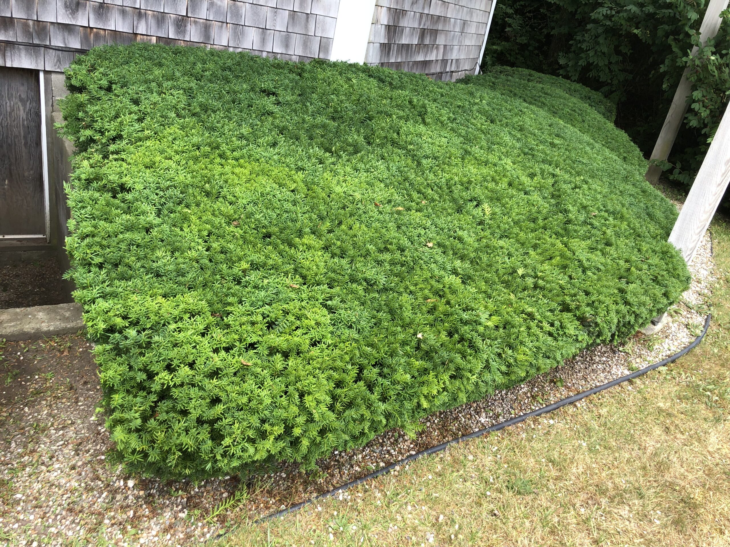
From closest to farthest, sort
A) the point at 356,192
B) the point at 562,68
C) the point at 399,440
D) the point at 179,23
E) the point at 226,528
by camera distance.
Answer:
the point at 226,528, the point at 399,440, the point at 356,192, the point at 179,23, the point at 562,68

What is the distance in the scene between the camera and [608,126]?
8008mm

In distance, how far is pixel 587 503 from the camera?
2.83m

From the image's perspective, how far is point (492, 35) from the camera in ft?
41.6

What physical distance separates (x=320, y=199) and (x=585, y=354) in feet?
8.65

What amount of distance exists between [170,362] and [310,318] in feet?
2.37

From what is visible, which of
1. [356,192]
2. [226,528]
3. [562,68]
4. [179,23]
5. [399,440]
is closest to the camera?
[226,528]

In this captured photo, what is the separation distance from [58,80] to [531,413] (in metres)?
4.71

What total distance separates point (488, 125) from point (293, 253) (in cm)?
348

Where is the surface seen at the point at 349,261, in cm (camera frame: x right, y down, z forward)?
(-10, -8, 311)

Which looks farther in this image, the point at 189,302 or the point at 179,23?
the point at 179,23

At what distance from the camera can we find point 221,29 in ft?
16.0

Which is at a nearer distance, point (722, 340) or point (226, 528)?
point (226, 528)

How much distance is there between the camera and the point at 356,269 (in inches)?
120

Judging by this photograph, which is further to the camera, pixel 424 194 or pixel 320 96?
pixel 320 96

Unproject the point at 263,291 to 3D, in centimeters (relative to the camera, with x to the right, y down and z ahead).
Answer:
(-54, 9, 267)

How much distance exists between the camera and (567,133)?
20.8ft

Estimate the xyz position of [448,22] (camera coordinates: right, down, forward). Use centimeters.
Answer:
(130, -391, 780)

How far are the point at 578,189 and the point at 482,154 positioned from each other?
1.02 m

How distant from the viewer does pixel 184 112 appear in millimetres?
3865

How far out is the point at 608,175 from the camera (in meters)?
5.66

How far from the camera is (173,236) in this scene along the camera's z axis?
2.81 meters

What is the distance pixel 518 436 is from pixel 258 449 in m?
1.86
